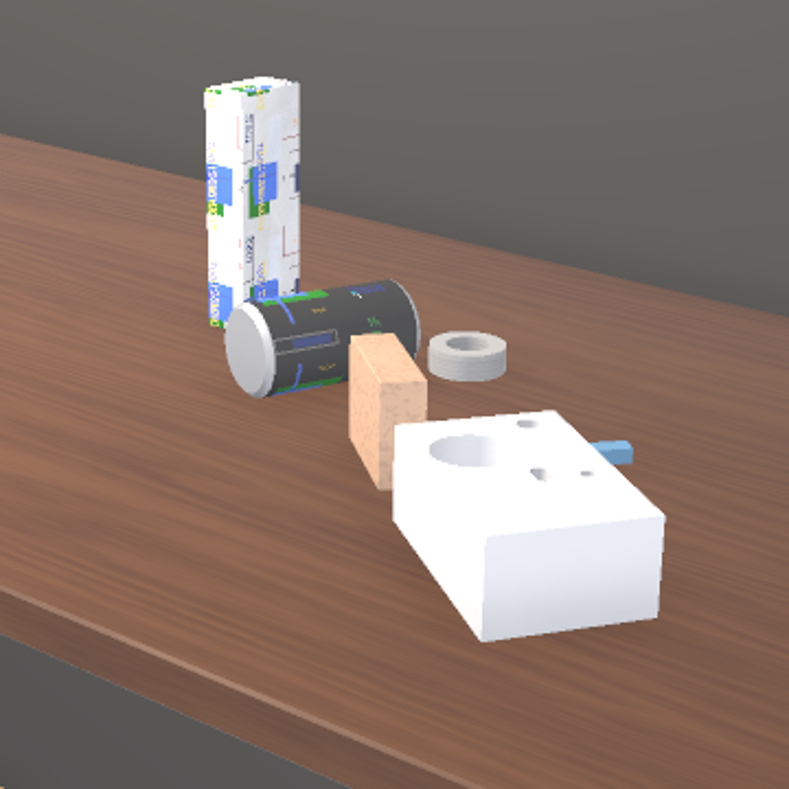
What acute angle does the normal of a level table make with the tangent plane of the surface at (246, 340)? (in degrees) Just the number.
0
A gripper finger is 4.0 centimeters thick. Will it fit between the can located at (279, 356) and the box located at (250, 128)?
Yes
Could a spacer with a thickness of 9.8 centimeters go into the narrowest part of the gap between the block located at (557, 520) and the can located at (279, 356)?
Yes
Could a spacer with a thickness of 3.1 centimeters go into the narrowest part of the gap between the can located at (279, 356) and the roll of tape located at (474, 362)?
No
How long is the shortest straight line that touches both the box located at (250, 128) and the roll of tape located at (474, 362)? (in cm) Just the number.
14.6
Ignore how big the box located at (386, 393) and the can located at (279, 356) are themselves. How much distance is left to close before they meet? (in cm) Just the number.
6.6
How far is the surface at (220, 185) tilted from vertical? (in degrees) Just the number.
0
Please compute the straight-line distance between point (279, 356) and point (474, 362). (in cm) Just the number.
14.9
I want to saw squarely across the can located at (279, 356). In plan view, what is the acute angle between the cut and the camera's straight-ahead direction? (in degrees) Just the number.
32
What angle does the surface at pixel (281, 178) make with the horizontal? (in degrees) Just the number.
90
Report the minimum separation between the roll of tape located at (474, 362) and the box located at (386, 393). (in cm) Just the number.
11.5
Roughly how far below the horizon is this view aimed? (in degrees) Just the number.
20
